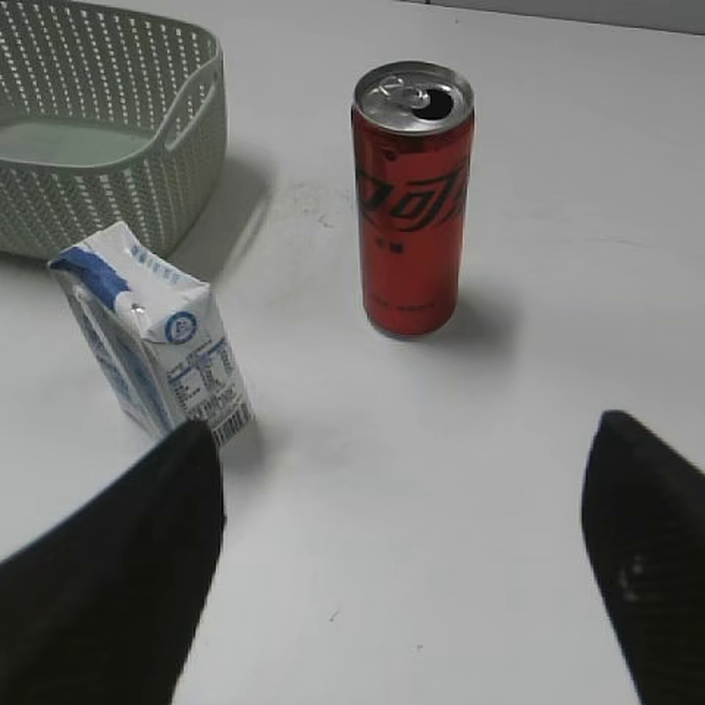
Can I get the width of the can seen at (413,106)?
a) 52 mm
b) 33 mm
a
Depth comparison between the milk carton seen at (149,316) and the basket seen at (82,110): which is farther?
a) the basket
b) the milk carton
a
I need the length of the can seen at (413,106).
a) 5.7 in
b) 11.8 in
a
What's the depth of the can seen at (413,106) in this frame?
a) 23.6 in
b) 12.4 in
b
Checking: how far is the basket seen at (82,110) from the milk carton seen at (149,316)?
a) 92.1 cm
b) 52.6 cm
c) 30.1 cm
c
